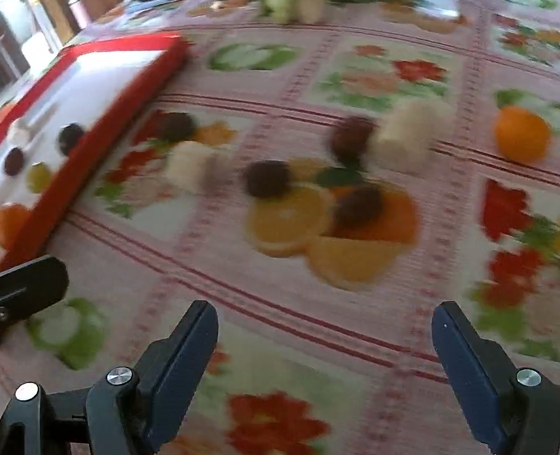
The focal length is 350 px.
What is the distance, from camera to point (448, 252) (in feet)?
0.494

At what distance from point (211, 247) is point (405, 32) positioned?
240mm

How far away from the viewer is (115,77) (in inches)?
12.08

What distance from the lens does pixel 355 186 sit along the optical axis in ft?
0.595

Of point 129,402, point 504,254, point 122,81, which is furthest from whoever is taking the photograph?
point 122,81

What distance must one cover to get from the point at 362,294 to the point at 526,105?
0.589ft

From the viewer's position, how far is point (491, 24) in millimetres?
250

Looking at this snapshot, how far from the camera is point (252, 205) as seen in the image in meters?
0.188

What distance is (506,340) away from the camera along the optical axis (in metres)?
0.122

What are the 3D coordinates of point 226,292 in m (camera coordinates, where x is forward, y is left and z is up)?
(0.165, 0.026, -0.031)

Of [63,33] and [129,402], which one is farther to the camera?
[63,33]

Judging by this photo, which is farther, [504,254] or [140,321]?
[140,321]

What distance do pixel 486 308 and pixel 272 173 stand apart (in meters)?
0.123

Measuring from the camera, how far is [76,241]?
7.99 inches

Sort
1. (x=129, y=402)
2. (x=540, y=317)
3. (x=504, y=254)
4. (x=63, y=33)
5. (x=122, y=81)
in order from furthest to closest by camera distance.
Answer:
(x=63, y=33) → (x=122, y=81) → (x=504, y=254) → (x=540, y=317) → (x=129, y=402)

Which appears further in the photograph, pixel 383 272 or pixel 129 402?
pixel 383 272

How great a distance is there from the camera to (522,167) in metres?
0.164

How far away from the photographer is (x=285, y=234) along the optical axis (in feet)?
0.573

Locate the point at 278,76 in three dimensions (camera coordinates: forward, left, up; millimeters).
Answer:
(247, 3, 113)

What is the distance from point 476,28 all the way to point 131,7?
0.474 m

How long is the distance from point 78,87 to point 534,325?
17.30 inches

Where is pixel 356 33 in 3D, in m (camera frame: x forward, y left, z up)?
(0.264, -0.062, 0.167)

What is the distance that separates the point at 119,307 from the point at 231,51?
0.763ft
